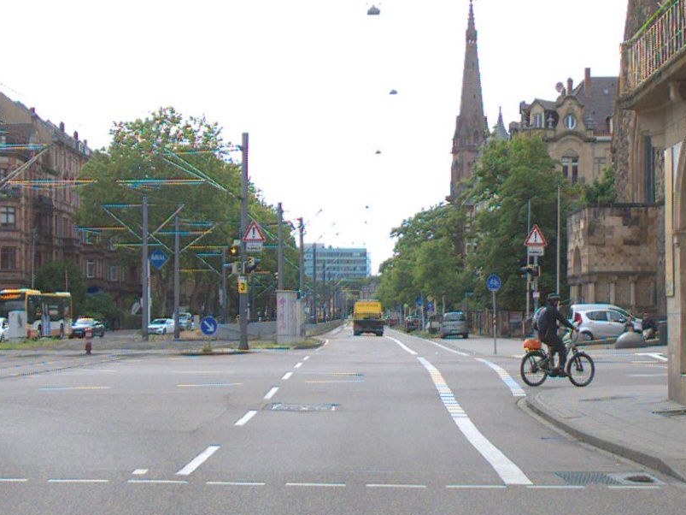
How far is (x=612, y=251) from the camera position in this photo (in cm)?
7174

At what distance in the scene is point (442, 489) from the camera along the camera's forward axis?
38.7ft

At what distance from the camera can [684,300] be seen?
68.5ft

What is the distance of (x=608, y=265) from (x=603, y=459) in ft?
192

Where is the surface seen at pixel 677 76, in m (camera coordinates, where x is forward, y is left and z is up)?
(19.48, -4.75, 2.45)

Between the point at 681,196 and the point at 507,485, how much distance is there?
10.1 meters

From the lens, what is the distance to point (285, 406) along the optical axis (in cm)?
2237

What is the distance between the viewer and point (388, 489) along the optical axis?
11.7m

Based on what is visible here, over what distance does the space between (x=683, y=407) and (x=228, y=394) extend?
8.78 metres

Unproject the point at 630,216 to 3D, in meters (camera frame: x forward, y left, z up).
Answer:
(71.82, -15.09, 2.07)

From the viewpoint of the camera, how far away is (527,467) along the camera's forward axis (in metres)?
13.5

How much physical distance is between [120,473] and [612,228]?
61403mm

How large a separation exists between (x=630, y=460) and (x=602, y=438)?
7.64 ft

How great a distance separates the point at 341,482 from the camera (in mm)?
12197

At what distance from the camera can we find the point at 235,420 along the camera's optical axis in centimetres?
1942

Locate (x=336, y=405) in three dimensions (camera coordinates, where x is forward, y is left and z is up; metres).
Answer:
(23.44, 0.12, -2.39)

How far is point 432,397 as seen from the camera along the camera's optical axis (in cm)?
2522
